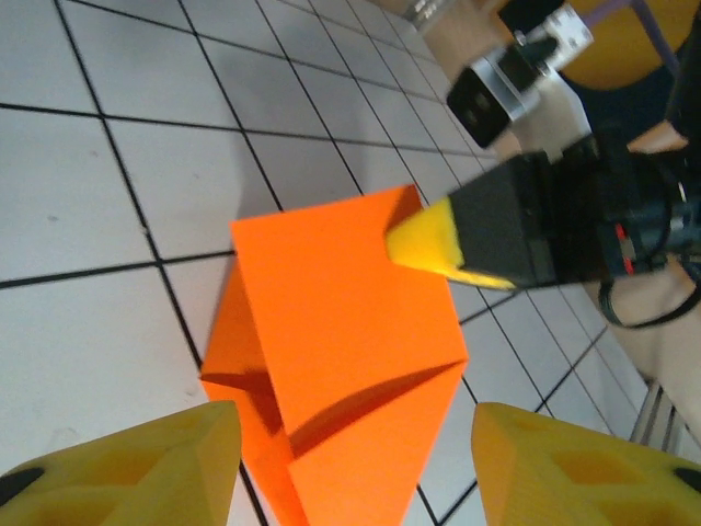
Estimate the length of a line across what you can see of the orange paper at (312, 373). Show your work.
True span ≈ 12.8 cm
Edges: (209, 395), (462, 343)
Span in the image = √((462 - 209)² + (395 - 343)²) = 258 px
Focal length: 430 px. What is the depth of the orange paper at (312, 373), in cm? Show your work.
Distance from the camera = focal length · true span / span in the image = 430 · 12.8 / 258 = 21.3 cm
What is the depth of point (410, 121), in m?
0.537
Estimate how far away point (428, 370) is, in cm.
21.0
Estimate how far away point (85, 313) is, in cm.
19.5
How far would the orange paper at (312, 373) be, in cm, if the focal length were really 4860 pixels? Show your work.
Distance from the camera = focal length · true span / span in the image = 4860 · 12.8 / 258 = 241.1 cm
